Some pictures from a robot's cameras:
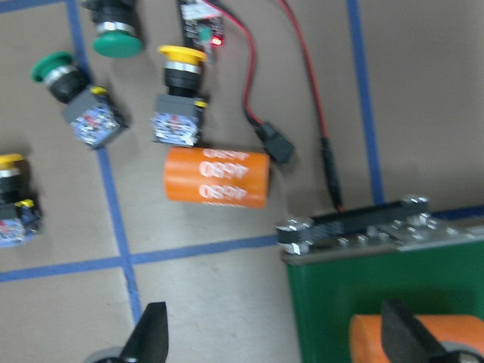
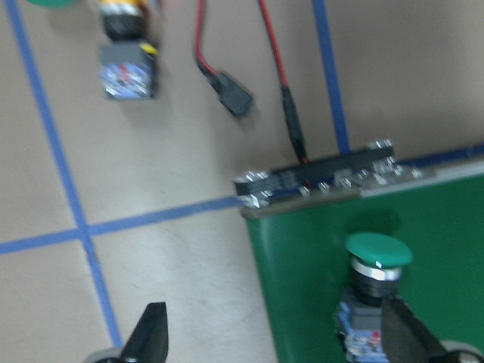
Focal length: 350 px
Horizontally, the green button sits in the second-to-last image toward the left.
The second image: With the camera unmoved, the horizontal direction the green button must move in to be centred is left.
